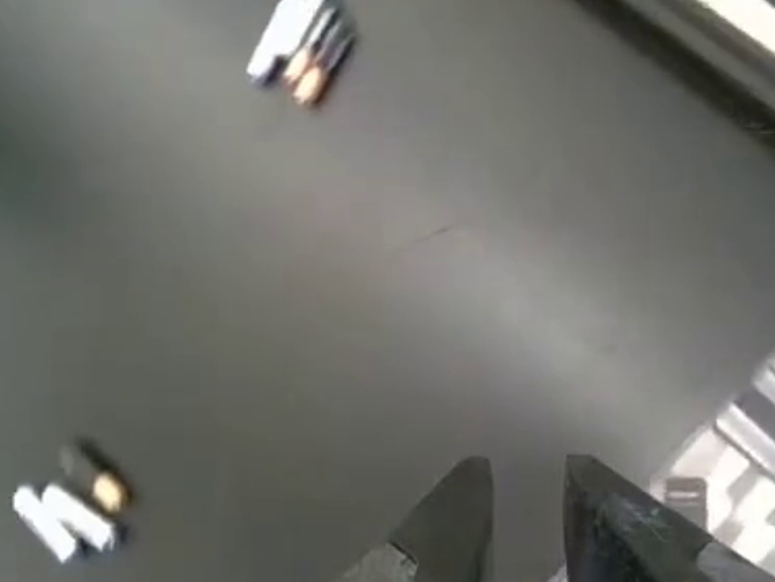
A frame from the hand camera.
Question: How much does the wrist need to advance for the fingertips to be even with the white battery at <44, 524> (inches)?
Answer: 7.3 in.

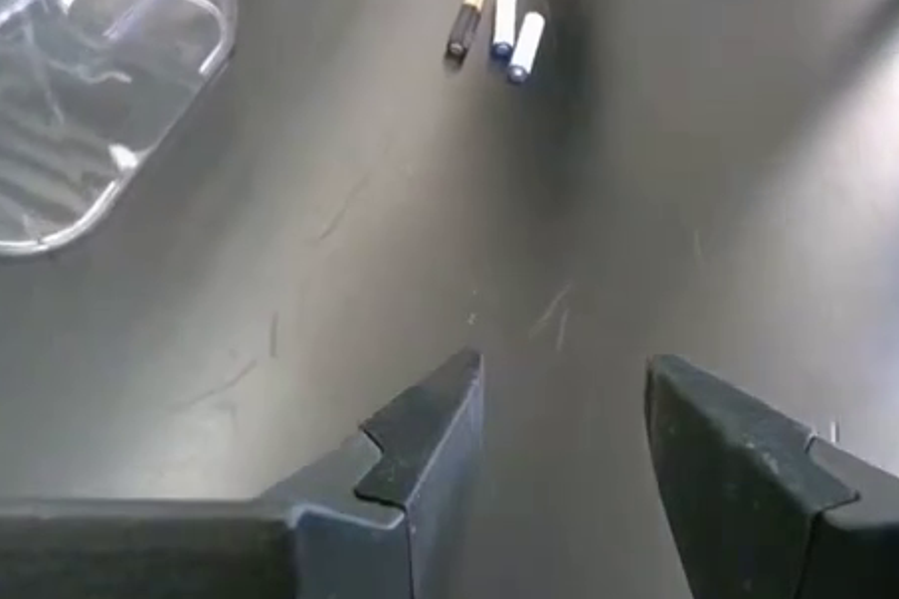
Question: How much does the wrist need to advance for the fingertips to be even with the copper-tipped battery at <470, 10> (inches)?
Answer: 9.9 in.

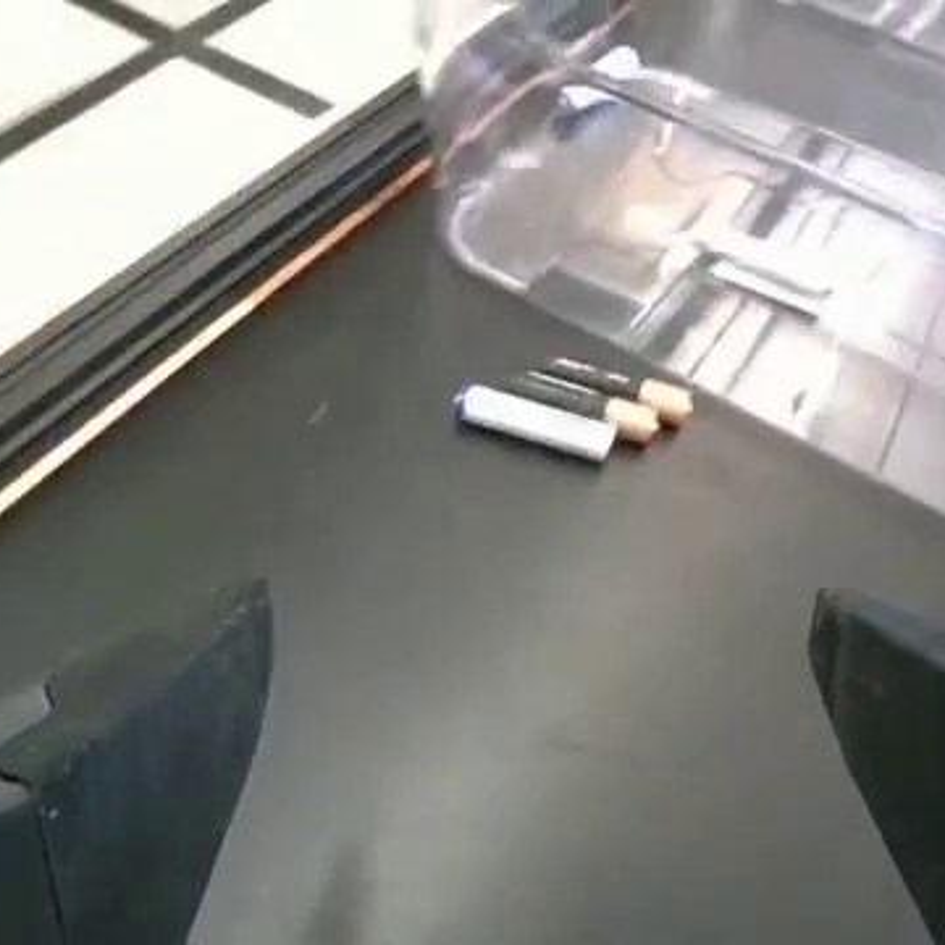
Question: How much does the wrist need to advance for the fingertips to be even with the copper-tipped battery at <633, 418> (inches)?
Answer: 5.2 in.

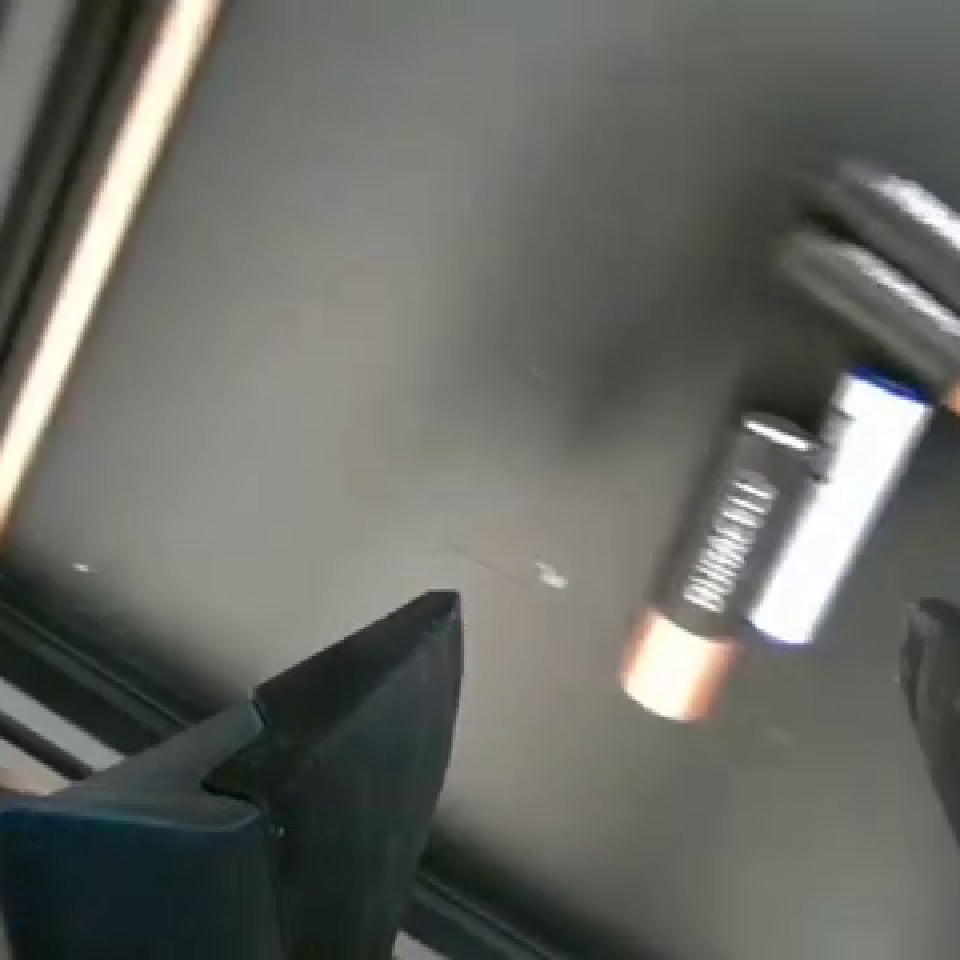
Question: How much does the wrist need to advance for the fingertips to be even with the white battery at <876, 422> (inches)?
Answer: 0.7 in.

